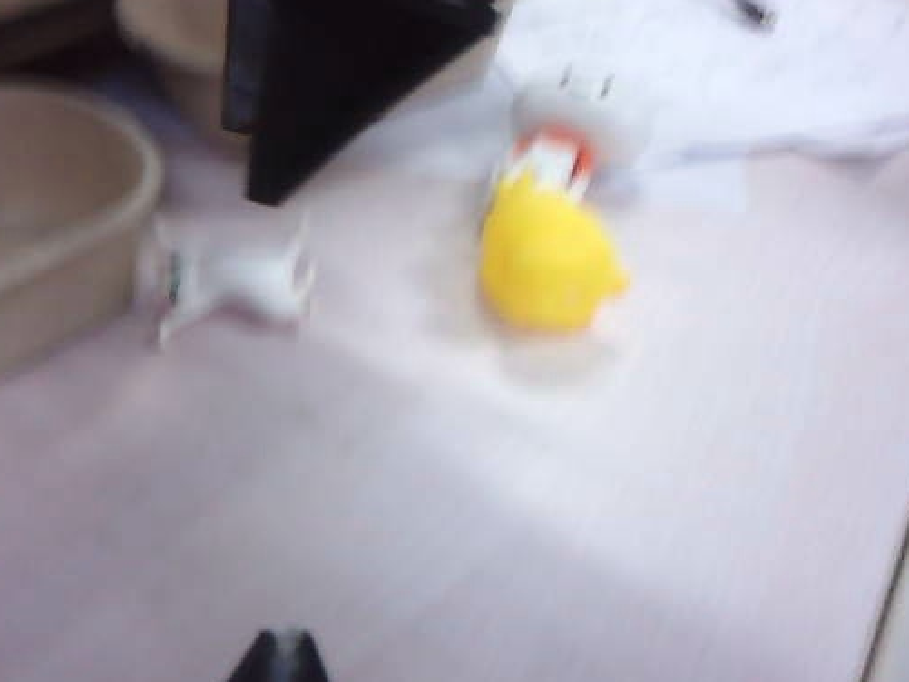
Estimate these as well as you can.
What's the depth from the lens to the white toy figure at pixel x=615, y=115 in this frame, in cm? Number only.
31.4
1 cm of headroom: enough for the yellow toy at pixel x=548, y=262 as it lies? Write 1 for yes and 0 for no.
0
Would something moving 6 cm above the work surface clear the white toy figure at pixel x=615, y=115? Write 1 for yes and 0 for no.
1
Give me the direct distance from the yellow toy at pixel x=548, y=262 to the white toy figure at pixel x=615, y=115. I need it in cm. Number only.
9.9
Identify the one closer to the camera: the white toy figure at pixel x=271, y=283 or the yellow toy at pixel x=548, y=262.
yellow toy
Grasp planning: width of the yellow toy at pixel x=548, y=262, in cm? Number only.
4.8
